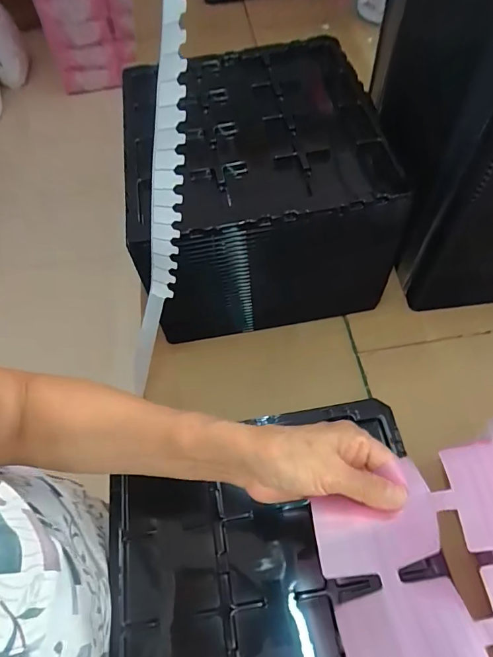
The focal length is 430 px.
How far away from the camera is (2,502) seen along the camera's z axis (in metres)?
0.271

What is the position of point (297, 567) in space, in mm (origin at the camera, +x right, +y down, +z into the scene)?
(63, 300, 539)

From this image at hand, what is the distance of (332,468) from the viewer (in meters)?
0.309

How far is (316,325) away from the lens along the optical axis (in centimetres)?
66.9

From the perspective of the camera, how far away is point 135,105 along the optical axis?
595 mm

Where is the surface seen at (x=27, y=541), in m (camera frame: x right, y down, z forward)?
(-0.132, 0.128, 0.260)

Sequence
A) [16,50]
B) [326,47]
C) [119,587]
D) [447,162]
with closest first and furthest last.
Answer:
[119,587] < [447,162] < [326,47] < [16,50]

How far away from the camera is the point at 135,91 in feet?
2.081

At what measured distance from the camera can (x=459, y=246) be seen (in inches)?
21.54

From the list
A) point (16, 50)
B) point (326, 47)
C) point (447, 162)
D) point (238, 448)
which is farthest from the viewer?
point (16, 50)

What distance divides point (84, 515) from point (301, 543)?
282 millimetres

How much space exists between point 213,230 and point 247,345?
24.1cm

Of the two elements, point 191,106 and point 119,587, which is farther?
point 191,106

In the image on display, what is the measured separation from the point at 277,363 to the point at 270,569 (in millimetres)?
293

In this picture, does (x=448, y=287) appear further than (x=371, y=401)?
Yes

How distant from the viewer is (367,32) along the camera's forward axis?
3.195ft

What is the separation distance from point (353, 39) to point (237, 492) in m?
0.997

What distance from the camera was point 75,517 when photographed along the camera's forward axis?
455mm

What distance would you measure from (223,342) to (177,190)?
0.939 feet

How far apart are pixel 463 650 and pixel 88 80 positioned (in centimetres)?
239.9

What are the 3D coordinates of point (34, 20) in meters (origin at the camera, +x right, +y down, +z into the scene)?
(-1.021, -1.482, 2.069)

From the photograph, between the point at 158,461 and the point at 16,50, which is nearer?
the point at 158,461

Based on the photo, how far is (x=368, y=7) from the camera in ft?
3.451
